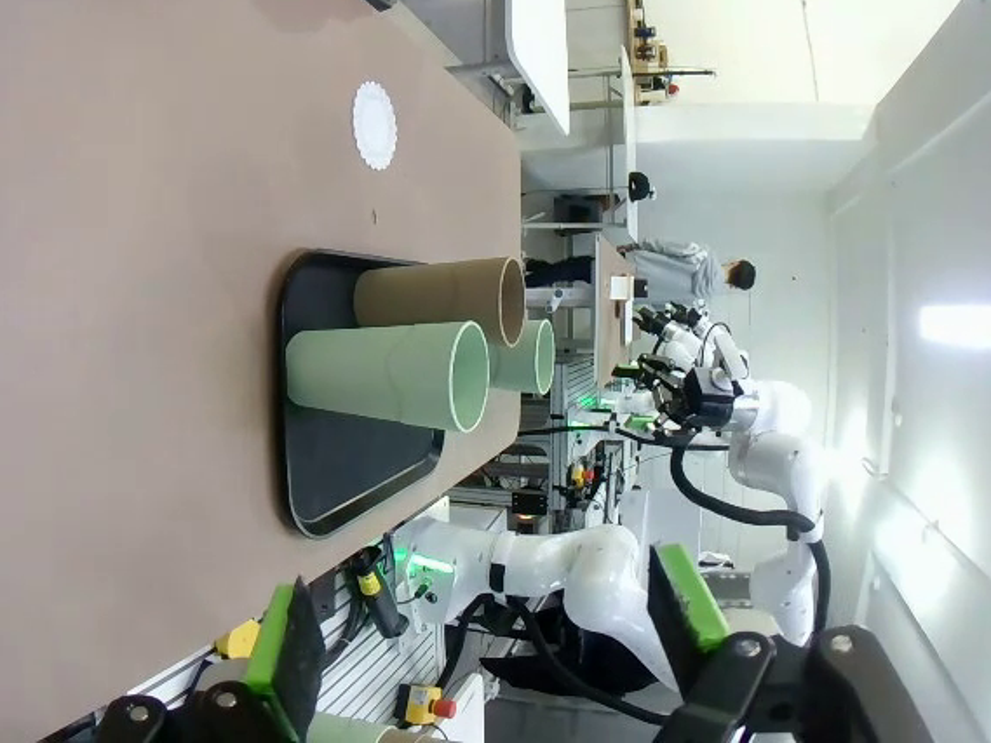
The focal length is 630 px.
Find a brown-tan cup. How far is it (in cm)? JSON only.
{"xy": [485, 289], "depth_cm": 55.2}
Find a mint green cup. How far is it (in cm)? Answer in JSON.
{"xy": [523, 368], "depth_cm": 62.7}
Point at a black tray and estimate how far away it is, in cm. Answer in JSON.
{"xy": [342, 463], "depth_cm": 60.2}
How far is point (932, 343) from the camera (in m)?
2.953
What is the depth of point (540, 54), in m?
1.361
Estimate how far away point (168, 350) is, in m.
0.380
